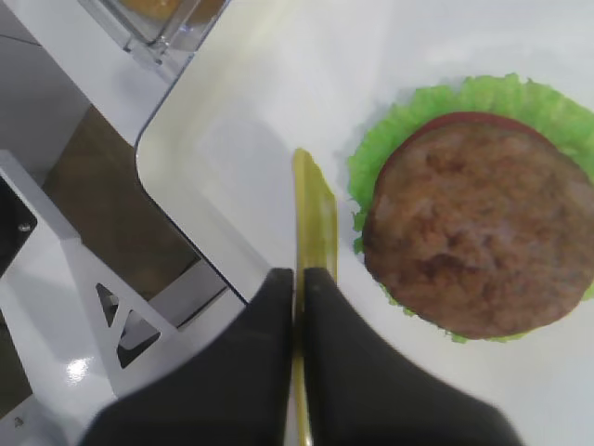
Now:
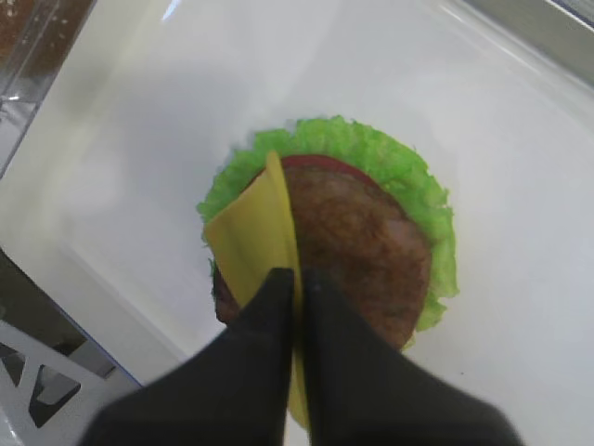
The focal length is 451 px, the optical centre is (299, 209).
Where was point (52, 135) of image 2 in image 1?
[199, 83]
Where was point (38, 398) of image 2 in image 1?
[121, 341]
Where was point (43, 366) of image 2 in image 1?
[131, 310]
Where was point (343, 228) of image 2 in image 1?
[518, 187]
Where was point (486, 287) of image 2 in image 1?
out of view
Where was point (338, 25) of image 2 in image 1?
out of view
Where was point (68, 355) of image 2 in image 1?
[150, 304]
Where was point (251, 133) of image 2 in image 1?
[403, 91]
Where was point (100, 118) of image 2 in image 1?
[243, 70]
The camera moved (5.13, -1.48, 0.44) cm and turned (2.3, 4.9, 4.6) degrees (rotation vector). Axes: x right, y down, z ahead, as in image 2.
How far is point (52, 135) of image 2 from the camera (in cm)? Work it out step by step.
In image 1: (199, 83)
Lens distortion: small
Corrected for the turn = (199, 83) rotated by (-2.3, -4.9, -4.6) degrees = (150, 110)
Shift in x = 150 − 52 = 98 px
Pixels from centre = 150 − 299 = -149 px
Depth = (focal length × move right − pixels from centre × move ahead) / shift = (451 × 5.13 − (-149) × 0.44) / 98 = (2313.63 − (-65.56)) / 98 = 2379.19 / 98 = 24.3 cm
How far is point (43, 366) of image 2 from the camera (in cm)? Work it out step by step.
In image 1: (131, 310)
Lens distortion: small
Corrected for the turn = (131, 310) rotated by (-2.3, -4.9, -4.6) degrees = (93, 349)
Shift in x = 93 − 43 = 50 px
Pixels from centre = 93 − 299 = -206 px
Depth = (focal length × move right − pixels from centre × move ahead) / shift = (451 × 5.13 − (-206) × 0.44) / 50 = (2313.63 − (-90.64)) / 50 = 2404.27 / 50 = 48.1 cm
